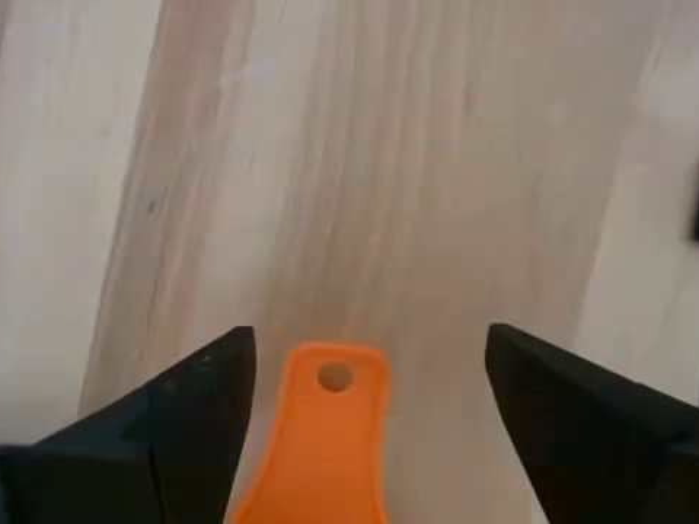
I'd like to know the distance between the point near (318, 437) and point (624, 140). 4.8 inches
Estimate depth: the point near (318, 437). 5.1 inches
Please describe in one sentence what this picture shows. A flat orange object with a hole near its end lies on a pale wooden surface between the two dark fingers of a gripper.
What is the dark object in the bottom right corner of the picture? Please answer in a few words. A gripper finger
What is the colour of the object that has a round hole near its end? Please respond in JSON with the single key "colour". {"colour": "orange"}
